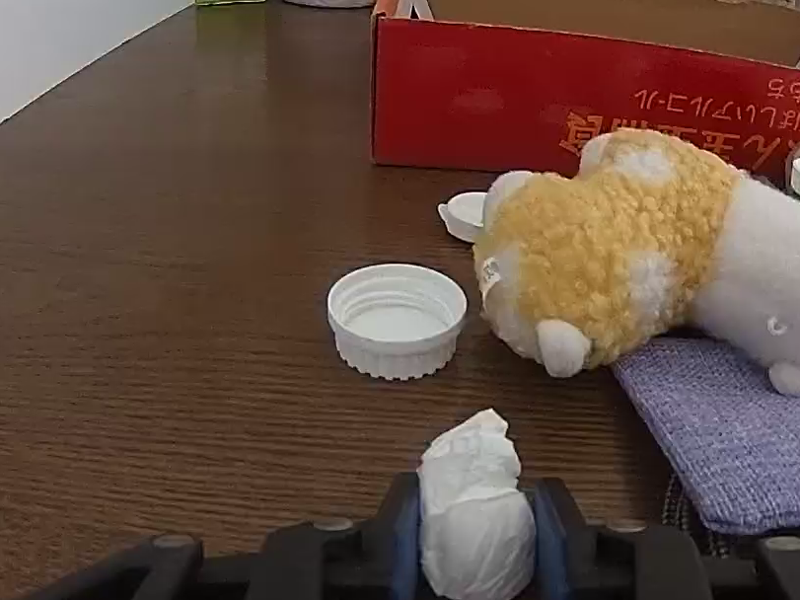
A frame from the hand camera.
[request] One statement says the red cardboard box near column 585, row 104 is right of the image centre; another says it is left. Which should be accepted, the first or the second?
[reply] the first
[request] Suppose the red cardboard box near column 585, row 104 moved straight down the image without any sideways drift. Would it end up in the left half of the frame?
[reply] no
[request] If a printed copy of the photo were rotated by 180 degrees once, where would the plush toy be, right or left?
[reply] left
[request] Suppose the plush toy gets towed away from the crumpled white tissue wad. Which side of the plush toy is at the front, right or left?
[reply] right
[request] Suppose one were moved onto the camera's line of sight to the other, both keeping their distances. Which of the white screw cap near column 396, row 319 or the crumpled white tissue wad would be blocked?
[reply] the white screw cap
